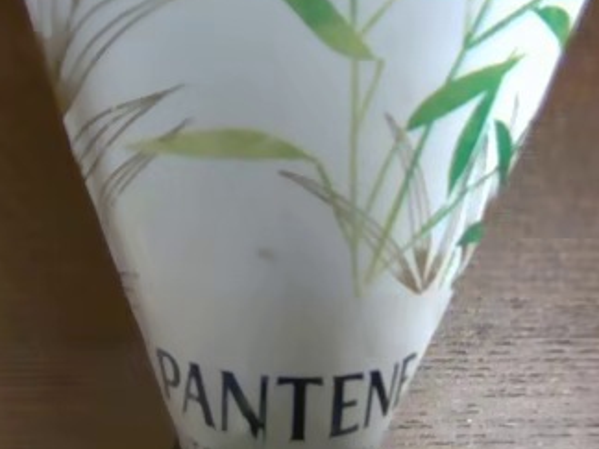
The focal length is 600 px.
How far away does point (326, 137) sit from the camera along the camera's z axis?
0.241ft

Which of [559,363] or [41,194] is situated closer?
[41,194]

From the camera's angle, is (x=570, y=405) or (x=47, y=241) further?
(x=570, y=405)

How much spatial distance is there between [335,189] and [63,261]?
0.209 feet

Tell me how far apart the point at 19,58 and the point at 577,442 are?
0.146m

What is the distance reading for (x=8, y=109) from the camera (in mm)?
103

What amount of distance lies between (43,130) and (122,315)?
0.039 meters

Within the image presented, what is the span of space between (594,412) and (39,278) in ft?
0.414

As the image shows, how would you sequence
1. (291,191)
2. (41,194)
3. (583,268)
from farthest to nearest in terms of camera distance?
(583,268) → (41,194) → (291,191)

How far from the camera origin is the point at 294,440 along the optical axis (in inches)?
2.94

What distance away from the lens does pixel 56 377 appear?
120 millimetres

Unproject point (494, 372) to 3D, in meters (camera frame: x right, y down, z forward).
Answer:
(0.043, 0.033, 0.135)

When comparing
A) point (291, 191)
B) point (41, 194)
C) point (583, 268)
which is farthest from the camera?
point (583, 268)

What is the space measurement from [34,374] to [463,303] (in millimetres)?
90

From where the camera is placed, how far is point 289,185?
0.073 metres

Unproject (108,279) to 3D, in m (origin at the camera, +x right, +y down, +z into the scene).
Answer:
(-0.037, 0.011, 0.115)

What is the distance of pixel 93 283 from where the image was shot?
11.5cm

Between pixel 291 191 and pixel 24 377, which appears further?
pixel 24 377

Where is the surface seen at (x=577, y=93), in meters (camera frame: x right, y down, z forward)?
(0.053, -0.025, 0.117)

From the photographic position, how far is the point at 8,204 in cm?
10.8

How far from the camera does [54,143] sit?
0.346 feet

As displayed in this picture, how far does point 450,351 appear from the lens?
5.19 inches
